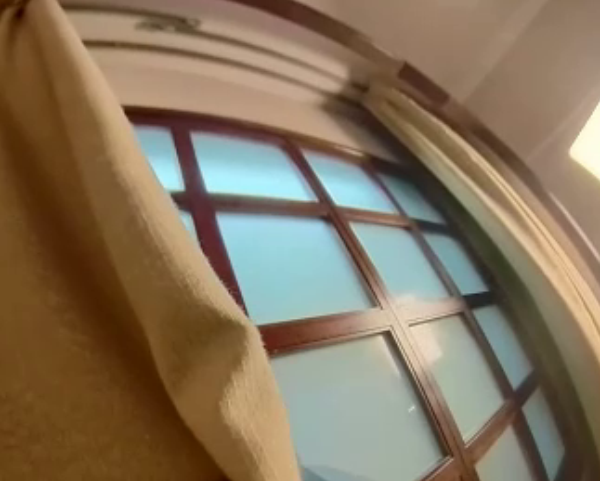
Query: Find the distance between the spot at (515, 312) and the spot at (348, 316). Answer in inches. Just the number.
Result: 27.8
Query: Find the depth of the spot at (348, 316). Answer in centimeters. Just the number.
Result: 41.5
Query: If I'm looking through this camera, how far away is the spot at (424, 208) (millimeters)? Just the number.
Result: 915
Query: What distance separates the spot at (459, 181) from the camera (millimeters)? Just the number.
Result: 808
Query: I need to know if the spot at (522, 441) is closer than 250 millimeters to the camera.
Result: no
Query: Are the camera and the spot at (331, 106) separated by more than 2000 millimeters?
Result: no
